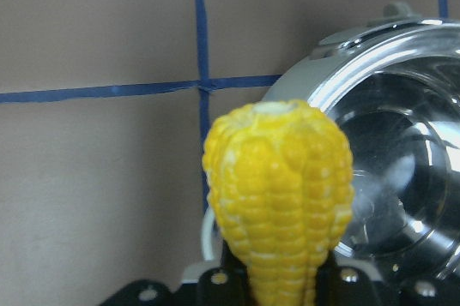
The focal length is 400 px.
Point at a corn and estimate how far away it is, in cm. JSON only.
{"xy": [277, 159], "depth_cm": 11.9}
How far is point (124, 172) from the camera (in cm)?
36.1
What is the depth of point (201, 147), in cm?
37.0
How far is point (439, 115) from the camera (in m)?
0.352
